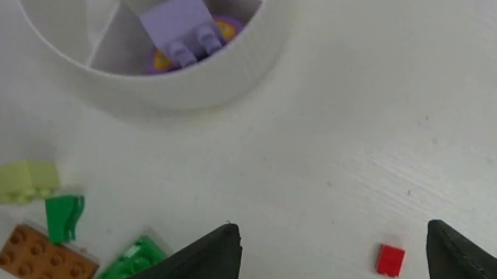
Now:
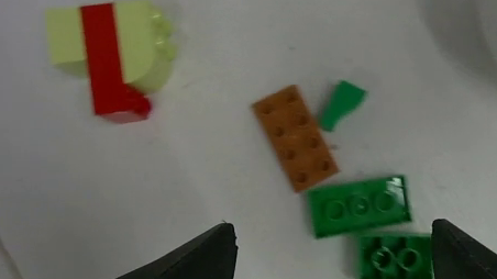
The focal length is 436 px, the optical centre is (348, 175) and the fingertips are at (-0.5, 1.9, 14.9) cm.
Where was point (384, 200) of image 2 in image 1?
[136, 269]
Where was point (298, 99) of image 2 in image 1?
[28, 234]
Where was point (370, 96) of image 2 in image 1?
[87, 191]
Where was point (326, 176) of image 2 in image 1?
[89, 275]
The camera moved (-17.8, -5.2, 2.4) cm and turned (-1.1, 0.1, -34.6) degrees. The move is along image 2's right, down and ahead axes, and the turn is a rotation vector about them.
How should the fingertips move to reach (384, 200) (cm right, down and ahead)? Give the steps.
In image 1: (136, 269)
Lens distortion: small
Without the rotation = (136, 269) rotated by (1.1, -0.1, 34.6) degrees = (122, 124)
Shift in x = 122 - 384 = -262 px
Pixels from centre = 122 - 348 = -226 px
Depth = (focal length * move right - pixels from centre * move ahead) / shift = (436 * (-17.8) - (-226) * 2.4) / (-262) = (-7760.8 - (-542.4)) / (-262) = -7218.4 / (-262) = 27.6 cm
Right of the camera = (x - centre x) * depth / focal length = (384 - 348) * 27.6 / 436 = 2.3 cm
Down from the camera = (y - centre y) * depth / focal length = (200 - 175) * 27.6 / 436 = 1.6 cm
Offset = (right, down, depth) - fingertips = (2.3, 1.6, 27.6) - (-0.5, 1.9, 14.9) = (2.8, -0.3, 12.7) cm
Is that point where the fingertips would close? no
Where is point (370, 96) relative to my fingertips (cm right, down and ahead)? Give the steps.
In image 1: (87, 191)
Lens distortion: small
Without the rotation = (87, 191) rotated by (1.1, -0.1, 34.6) degrees = (125, 31)
Shift in x = 125 - 370 = -245 px
Pixels from centre = 125 - 348 = -223 px
Depth = (focal length * move right - pixels from centre * move ahead) / shift = (436 * (-17.8) - (-223) * 2.4) / (-245) = (-7760.8 - (-535.2)) / (-245) = -7225.6 / (-245) = 29.5 cm
Right of the camera = (x - centre x) * depth / focal length = (370 - 348) * 29.5 / 436 = 1.5 cm
Down from the camera = (y - centre y) * depth / focal length = (96 - 175) * 29.5 / 436 = -5.3 cm
Offset = (right, down, depth) - fingertips = (1.5, -5.3, 29.5) - (-0.5, 1.9, 14.9) = (2.0, -7.2, 14.6) cm
Is that point where the fingertips would close? no
